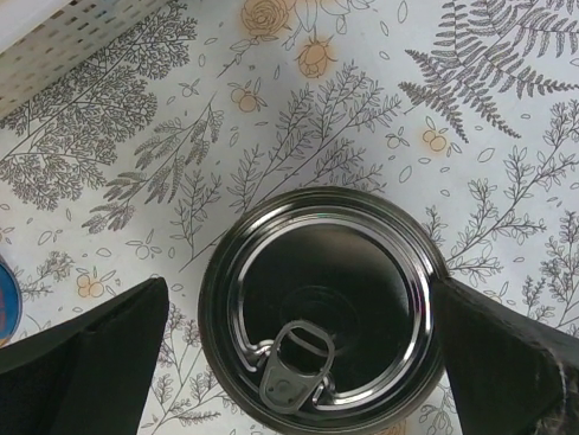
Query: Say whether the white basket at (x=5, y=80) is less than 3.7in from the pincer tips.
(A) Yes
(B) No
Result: (B) No
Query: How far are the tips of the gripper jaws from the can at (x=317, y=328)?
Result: 16mm
